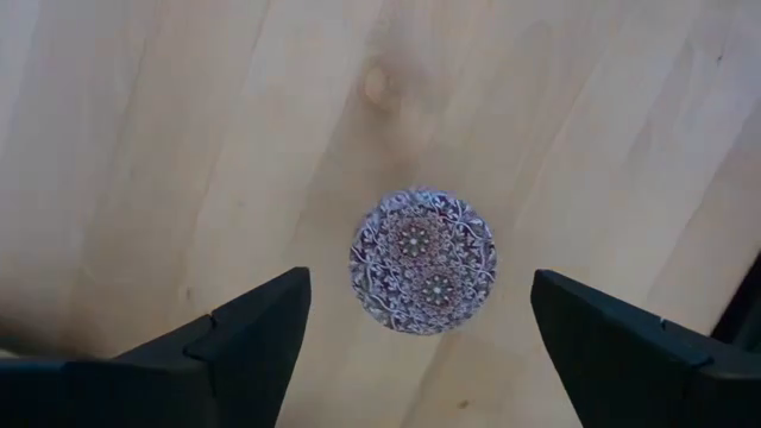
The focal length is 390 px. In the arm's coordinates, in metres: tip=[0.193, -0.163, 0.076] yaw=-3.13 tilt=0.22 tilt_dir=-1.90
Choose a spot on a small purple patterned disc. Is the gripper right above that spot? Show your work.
Small purple patterned disc: at (423, 258)
Going straight down, the gripper lands at: (399, 246)
Gap right in the image ≈ 0.010 m
Gap up in the image ≈ -0.005 m
Image right, in the arm's axes = (cos(yaw), sin(yaw)) = (cos(-3.13), sin(-3.13)) = (-1.000, -0.012)
Image up, in the arm's axes = (-sin(yaw), cos(yaw)) = (0.012, -1.000)
Move = gap right * image right + gap up * image up = 0.010 * (-1.000, -0.012) + (-0.005) * (0.012, -1.000) = (-0.010, 0.005) m
Goal = tip + move = (0.193, -0.163) + (-0.010, 0.005) = (0.183, -0.158) m
Length of the move = sqrt((-0.010)^2 + 0.005^2) = 0.011 m
Lined up (within 0.02 m)? 0.011 < 0.02, so yes
